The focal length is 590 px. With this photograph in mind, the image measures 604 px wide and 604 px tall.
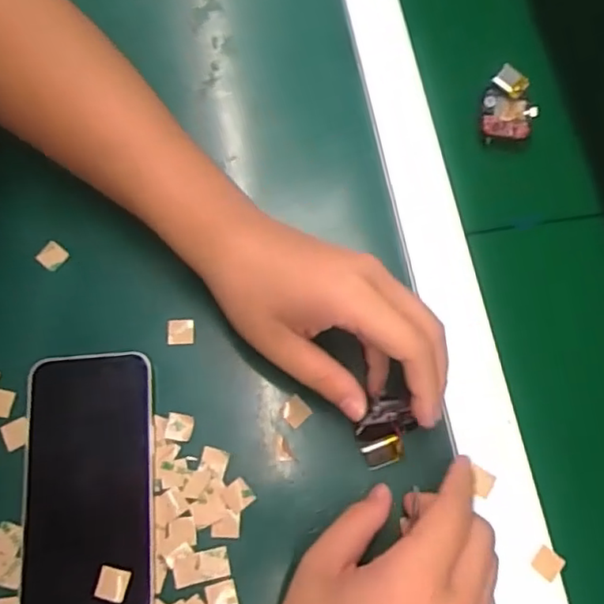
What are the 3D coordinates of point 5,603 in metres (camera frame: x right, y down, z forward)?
(-0.161, 0.163, 0.321)

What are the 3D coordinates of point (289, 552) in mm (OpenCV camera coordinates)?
(-7, 139, 330)

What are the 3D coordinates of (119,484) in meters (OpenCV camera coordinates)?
(-0.103, 0.103, 0.335)

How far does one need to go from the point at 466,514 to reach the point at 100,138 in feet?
0.918

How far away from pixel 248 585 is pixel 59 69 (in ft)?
1.004

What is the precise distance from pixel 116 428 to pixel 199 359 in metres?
0.062

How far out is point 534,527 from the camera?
1.087 ft

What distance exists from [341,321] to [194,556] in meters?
0.158

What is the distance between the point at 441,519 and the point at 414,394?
0.058 meters

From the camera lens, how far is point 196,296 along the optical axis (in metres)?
0.372

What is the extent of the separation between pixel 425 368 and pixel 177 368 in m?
0.156

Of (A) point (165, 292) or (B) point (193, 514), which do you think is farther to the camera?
(A) point (165, 292)

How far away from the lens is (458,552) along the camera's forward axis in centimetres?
26.8

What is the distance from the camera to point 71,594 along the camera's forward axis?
31.5 centimetres

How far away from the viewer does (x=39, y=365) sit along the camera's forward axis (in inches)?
13.85

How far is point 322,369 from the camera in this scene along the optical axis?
0.307m

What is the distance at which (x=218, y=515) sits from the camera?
13.17 inches

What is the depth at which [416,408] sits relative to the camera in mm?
294

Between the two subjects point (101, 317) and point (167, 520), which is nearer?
point (167, 520)

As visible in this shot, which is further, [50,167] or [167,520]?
[50,167]

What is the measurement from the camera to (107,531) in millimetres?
326
